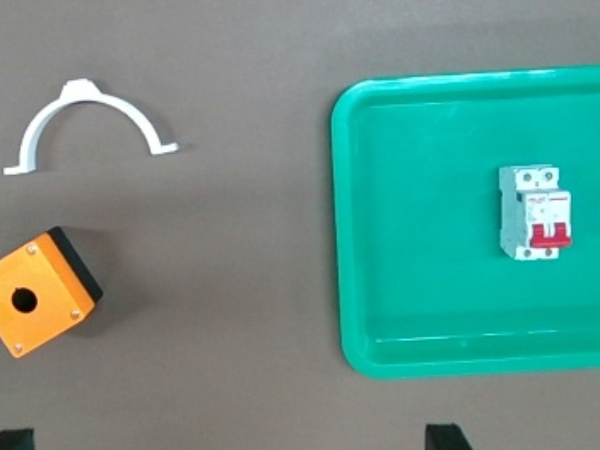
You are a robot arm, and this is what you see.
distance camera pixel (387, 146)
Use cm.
Roughly 57.9 centimetres
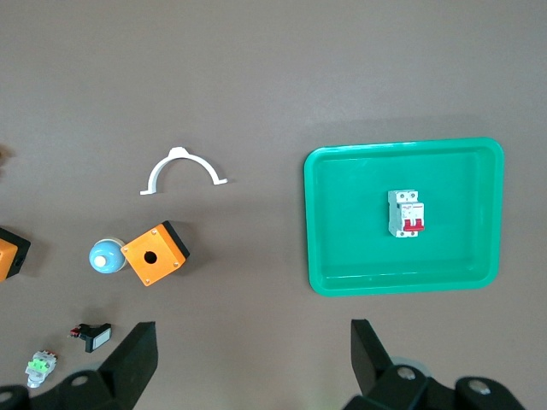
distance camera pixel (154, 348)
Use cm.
Roughly 14.6 centimetres
